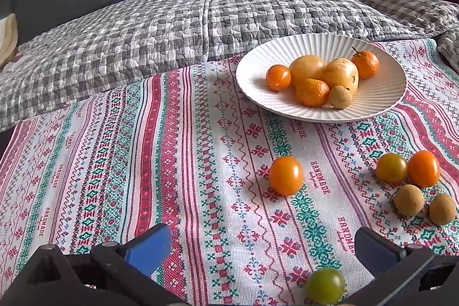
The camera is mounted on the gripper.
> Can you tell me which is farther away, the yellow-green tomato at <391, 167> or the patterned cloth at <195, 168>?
The patterned cloth
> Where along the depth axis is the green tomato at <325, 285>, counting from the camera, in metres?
Approx. 0.182 m
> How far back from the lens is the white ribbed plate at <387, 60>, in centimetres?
Approx. 34.8 cm
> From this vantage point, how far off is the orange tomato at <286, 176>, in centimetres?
Approx. 25.1 cm
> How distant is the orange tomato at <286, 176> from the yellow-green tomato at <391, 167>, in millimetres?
Approx. 100 mm
